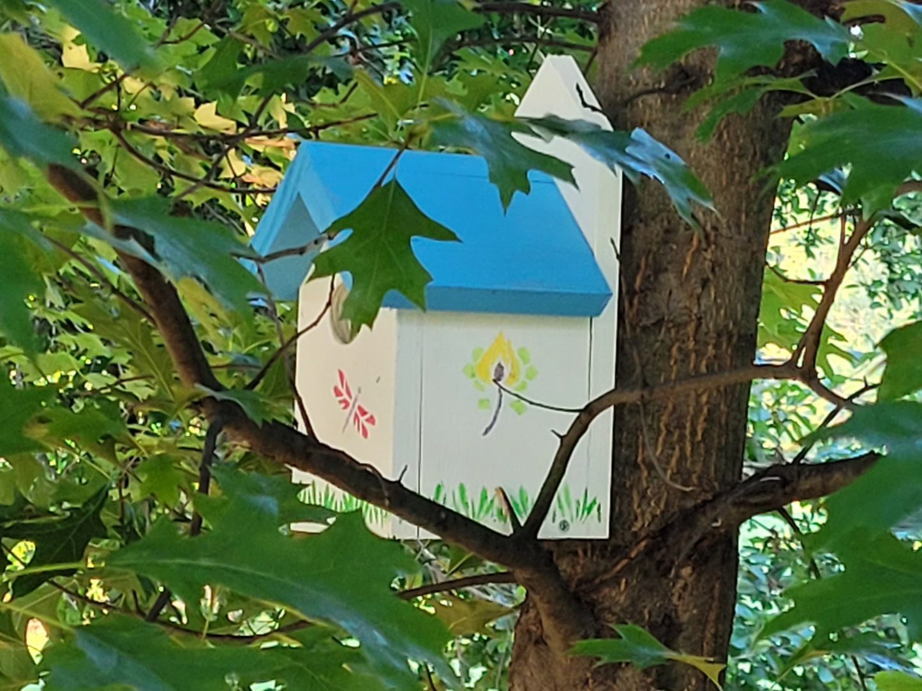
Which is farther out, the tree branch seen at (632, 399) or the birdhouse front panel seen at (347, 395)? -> My answer is the birdhouse front panel.
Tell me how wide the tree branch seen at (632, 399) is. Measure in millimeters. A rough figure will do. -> My estimate is 10 mm.
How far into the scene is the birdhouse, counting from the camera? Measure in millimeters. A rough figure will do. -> 1110 mm.
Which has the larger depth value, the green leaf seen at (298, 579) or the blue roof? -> The blue roof, it's more distant.
